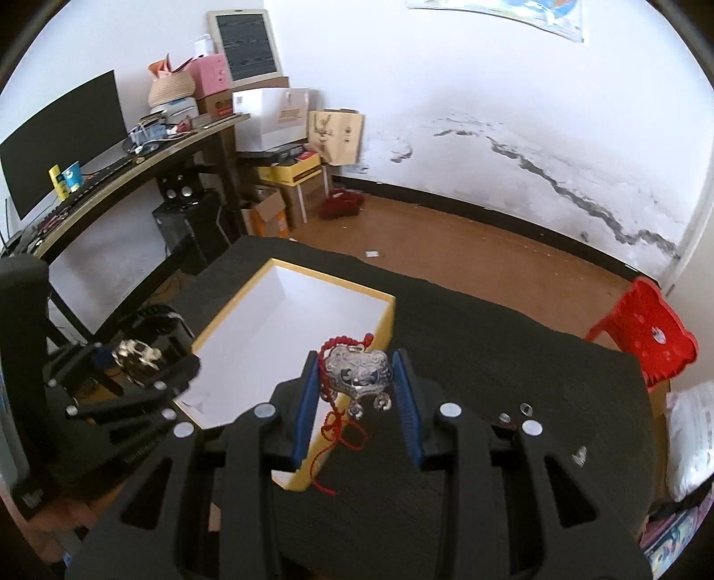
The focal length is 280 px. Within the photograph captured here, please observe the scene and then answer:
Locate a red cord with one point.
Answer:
(339,428)

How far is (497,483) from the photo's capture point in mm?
297

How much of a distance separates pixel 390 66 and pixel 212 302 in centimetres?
148.5

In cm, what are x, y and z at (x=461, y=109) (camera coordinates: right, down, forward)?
(54.6, -97.4, 114.9)

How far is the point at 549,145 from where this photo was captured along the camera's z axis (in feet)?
3.379

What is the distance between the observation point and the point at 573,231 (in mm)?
1244

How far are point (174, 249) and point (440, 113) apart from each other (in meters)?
1.615

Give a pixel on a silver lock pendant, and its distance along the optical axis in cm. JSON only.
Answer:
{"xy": [357, 372], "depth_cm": 11.6}

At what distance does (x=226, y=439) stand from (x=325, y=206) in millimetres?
1633

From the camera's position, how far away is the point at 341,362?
11.9cm

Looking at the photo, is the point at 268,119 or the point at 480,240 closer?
the point at 268,119

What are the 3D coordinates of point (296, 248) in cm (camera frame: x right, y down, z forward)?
(-16.1, -11.3, 69.5)

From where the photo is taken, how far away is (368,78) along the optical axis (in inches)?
48.21

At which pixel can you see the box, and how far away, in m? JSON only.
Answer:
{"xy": [290, 321], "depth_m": 0.523}

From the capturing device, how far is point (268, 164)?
1.158 metres

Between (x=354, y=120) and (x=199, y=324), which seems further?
(x=354, y=120)

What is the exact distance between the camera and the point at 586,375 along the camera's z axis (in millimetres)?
394

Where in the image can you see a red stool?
[642,334]

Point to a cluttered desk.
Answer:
[111, 178]

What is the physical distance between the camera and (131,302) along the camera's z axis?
111.1cm

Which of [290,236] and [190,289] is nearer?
[190,289]
